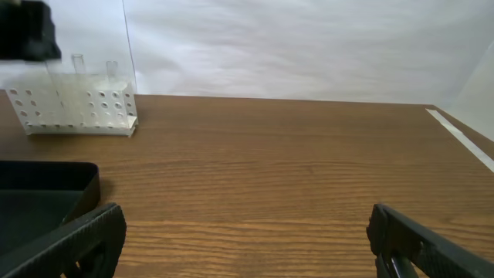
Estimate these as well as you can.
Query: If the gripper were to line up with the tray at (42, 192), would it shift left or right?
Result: left
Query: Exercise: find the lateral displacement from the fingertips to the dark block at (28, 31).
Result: left: 26.1 cm
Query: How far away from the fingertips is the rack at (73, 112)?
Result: 44.9 cm
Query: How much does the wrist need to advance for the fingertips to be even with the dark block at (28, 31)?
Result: 22.2 cm
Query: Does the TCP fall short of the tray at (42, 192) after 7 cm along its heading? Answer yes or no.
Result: yes
